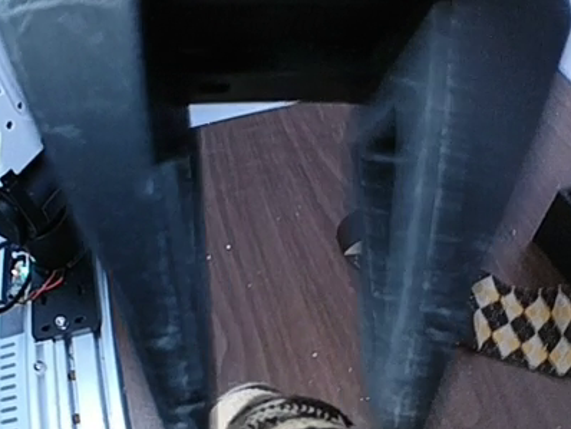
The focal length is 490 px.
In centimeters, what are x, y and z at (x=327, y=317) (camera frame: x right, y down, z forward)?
(3.7, 9.1, 42.3)

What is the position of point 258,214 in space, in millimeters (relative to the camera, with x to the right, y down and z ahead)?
(-27, 0, 502)

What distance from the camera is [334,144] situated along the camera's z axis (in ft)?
1.87

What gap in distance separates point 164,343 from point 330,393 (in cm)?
34.3

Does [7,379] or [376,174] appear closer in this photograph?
[376,174]

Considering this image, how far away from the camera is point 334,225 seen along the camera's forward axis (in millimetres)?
490

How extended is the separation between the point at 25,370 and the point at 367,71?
1.396 feet

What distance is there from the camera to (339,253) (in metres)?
0.47

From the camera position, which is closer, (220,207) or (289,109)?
(220,207)

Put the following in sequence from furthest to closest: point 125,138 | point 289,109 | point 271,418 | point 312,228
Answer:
point 289,109
point 312,228
point 271,418
point 125,138

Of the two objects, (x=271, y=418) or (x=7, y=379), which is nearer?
(x=271, y=418)

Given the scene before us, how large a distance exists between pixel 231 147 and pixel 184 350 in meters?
0.52

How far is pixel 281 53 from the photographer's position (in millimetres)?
88

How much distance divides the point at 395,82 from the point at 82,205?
0.05m

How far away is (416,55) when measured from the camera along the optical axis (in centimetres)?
6.5

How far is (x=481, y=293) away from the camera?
42.0 cm

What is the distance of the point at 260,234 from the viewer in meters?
0.48

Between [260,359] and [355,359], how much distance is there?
0.08 metres

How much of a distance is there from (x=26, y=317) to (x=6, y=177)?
15.7 centimetres

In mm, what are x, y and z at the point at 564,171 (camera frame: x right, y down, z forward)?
(348, -58, 539)

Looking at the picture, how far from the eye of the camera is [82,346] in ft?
1.33

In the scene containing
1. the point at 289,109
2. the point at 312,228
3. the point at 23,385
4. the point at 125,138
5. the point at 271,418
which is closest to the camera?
the point at 125,138

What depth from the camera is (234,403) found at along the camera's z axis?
0.312ft
